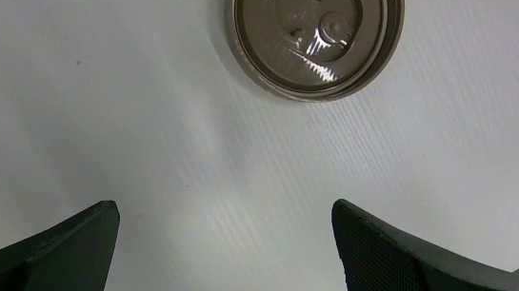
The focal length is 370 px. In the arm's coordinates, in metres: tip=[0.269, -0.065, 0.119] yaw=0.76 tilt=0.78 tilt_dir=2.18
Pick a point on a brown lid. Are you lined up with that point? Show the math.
Brown lid: at (316, 13)
Going straight down, the gripper lands at: (202, 176)
Gap right in the image ≈ 0.077 m
Gap up in the image ≈ 0.107 m
Image right, in the arm's axes = (cos(yaw), sin(yaw)) = (cos(0.76), sin(0.76)) = (0.725, 0.689)
Image up, in the arm's axes = (-sin(yaw), cos(yaw)) = (-0.689, 0.725)
Move = gap right × image right + gap up × image up = 0.077 × (0.725, 0.689) + 0.107 × (-0.689, 0.725) = (-0.018, 0.131) m
Target = tip + move = (0.269, -0.065) + (-0.018, 0.131) = (0.251, 0.066) m
Distance to move = √((-0.018)² + 0.131²) = 0.132 m
Lined up (within 0.02 m)? 0.132 ≥ 0.02, so no
